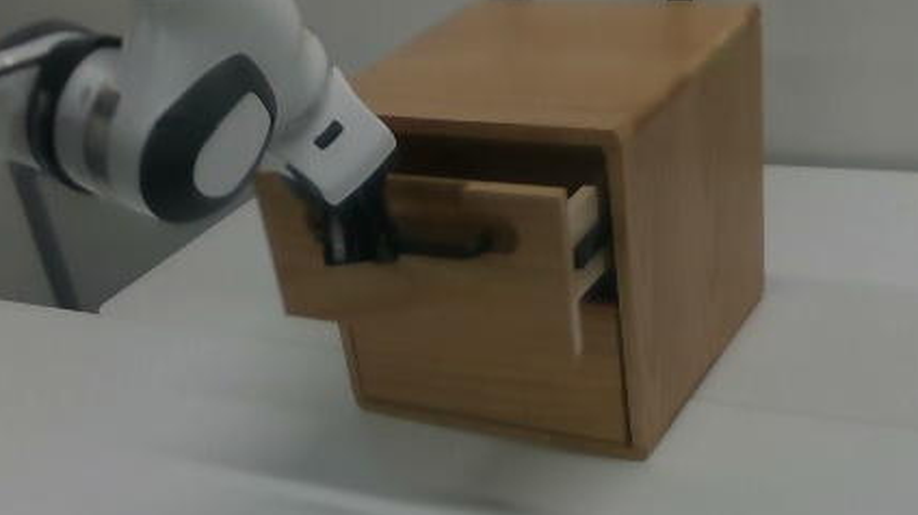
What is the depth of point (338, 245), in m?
1.004
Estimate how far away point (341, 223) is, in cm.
100.1
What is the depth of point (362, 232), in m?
1.063
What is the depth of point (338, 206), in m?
0.988
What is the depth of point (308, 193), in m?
0.971
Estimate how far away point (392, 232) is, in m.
1.108
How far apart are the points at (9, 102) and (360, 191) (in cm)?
27.3
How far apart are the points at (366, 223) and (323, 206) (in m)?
0.060
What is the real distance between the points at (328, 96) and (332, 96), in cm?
0.3
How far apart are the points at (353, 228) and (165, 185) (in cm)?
25.8
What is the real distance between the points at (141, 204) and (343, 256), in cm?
21.3
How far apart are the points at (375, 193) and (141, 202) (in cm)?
27.2
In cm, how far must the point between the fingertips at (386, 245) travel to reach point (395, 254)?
2.1
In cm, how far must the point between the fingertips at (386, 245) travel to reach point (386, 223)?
2.2
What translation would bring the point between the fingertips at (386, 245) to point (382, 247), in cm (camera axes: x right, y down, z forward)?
-0.1, 0.7, -3.3
